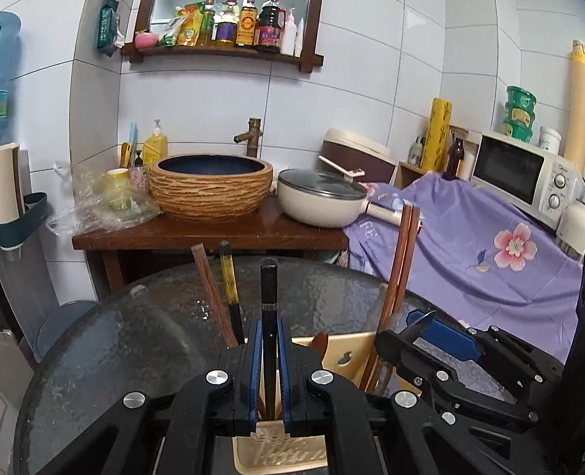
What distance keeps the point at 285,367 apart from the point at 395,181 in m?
1.359

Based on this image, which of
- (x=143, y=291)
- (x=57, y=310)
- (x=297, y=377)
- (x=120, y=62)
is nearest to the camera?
(x=297, y=377)

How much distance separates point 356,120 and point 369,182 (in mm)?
353

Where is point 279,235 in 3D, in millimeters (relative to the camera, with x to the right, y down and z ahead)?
(-35, -7, 724)

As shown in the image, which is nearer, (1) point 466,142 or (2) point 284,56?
(2) point 284,56

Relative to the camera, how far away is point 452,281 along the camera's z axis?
70.9 centimetres

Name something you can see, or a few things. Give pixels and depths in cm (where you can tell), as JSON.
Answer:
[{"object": "black chopstick", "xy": [268, 299], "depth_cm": 11.6}, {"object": "lidded white pan", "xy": [320, 198], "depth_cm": 72.6}, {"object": "basin", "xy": [212, 189], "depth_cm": 64.4}, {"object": "microwave", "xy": [522, 176]}, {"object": "purple cloth", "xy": [482, 242], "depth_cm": 75.8}]

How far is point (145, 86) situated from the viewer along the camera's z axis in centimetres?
79.9

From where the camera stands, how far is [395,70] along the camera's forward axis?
102.9 centimetres

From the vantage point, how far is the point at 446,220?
874mm

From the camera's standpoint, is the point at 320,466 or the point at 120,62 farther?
the point at 120,62

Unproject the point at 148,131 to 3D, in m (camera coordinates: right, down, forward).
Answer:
(-0.548, -0.422, 0.881)

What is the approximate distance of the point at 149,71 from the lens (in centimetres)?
77.8

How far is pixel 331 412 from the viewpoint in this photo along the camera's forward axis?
0.062 m

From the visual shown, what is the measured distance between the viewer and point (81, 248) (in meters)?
0.564

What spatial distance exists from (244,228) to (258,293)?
28.0cm

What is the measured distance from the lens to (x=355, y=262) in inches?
31.12

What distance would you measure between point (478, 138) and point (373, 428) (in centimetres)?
126.0
